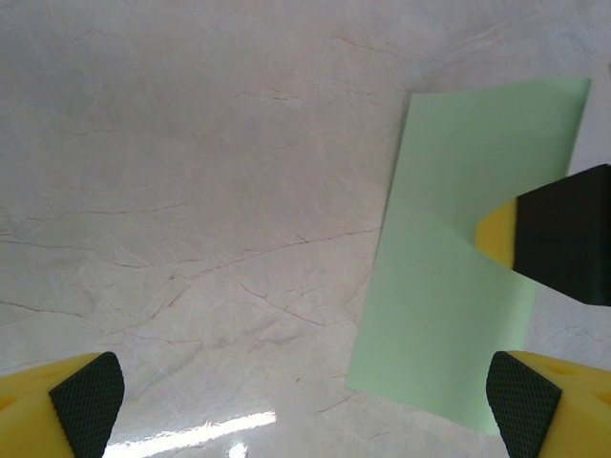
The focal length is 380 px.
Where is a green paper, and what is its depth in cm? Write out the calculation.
Location: (444, 305)
Edges: (420, 407), (501, 87)
Size in the image = sqrt((501 - 420)^2 + (407 - 87)^2) = 330 px
Physical size: about 20.1 cm
Distance = focal length * physical size / size in the image = 380 * 20.1 / 330 = 23.1 cm
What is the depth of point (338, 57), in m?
0.23
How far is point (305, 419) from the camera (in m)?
0.21
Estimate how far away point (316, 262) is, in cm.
21.7
